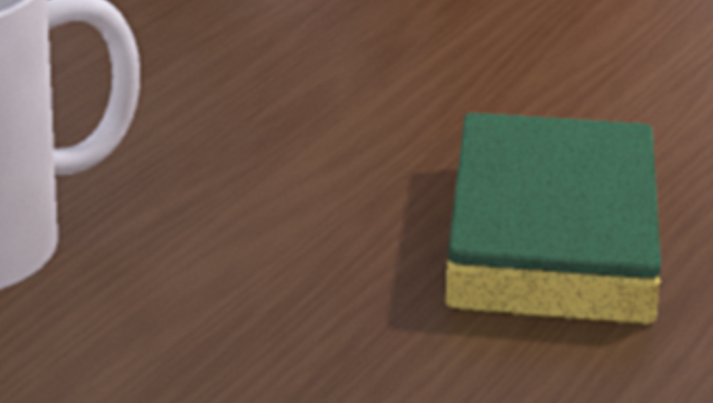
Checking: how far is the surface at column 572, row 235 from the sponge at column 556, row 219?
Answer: About 1.3 centimeters
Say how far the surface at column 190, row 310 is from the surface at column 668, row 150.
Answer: About 22.5 centimeters
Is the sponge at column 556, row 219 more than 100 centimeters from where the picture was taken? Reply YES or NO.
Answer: NO
